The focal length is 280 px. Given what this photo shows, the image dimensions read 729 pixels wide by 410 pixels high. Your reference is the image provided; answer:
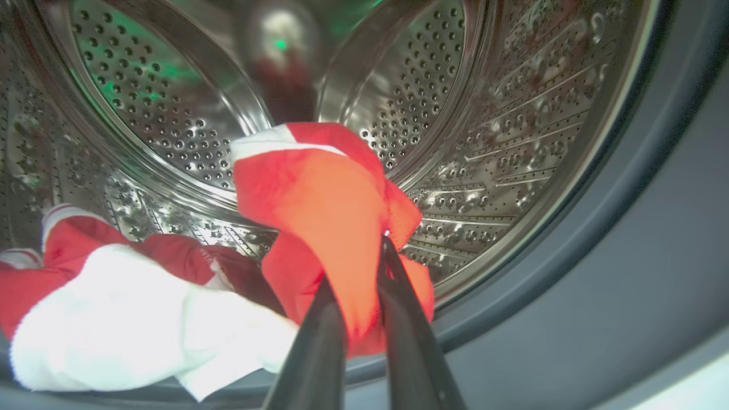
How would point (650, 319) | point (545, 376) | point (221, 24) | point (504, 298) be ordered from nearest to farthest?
point (650, 319)
point (545, 376)
point (504, 298)
point (221, 24)

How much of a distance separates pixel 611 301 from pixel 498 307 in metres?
0.050

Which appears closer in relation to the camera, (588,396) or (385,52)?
(588,396)

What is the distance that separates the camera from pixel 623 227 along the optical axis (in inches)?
4.03

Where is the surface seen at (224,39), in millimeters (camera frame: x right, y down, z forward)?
(-155, -203, 299)

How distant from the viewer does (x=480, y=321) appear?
0.485 ft

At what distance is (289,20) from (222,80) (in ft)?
0.348

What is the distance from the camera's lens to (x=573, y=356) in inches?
4.25

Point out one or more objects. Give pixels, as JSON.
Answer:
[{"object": "soft red fabric garment", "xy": [319, 193]}, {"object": "grey rubber ring", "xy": [607, 198]}]

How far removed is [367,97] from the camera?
13.87 inches

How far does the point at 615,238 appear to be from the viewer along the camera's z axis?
105 mm

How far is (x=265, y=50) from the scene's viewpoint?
308mm

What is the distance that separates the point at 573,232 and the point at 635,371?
0.055 metres

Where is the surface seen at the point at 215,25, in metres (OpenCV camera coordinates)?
(-0.161, -0.212, 0.289)

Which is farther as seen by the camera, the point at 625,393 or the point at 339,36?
the point at 339,36

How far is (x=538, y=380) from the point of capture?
0.114 m

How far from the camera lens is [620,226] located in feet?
0.340

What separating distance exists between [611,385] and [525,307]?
0.043 m
